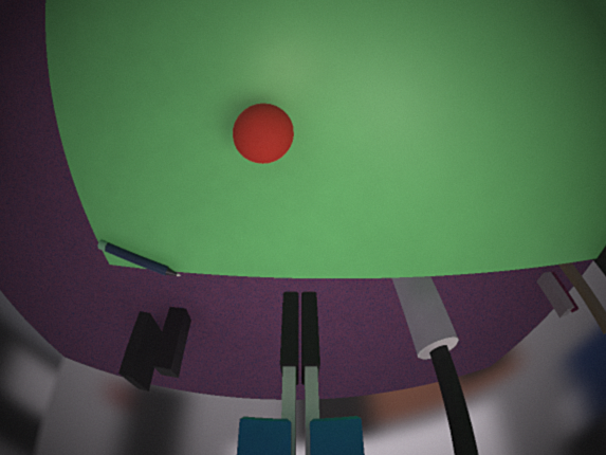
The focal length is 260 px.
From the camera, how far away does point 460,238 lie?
27.4 centimetres

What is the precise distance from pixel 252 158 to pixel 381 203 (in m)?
0.13

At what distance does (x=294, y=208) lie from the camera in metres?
0.24

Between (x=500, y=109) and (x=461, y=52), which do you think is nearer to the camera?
(x=461, y=52)

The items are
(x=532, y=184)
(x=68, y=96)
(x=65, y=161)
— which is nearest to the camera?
(x=68, y=96)

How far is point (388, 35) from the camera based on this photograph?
0.480 feet

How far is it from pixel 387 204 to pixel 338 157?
7.0 cm

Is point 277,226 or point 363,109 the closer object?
point 363,109

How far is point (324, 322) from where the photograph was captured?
82.04 inches

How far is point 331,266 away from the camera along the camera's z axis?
0.29 meters

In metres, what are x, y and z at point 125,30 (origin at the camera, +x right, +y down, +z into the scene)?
(-0.136, -0.150, 0.126)

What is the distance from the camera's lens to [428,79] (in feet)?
0.55

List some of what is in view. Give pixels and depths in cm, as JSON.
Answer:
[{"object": "ball", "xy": [262, 133], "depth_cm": 15.2}, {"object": "marker", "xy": [136, 258], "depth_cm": 25.9}]

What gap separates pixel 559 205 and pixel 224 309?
2058 millimetres

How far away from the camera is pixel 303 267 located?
0.29 metres

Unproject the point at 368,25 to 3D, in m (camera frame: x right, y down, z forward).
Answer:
(0.047, -0.142, 0.142)

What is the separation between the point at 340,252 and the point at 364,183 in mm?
84

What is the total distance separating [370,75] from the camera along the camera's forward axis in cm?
16.7
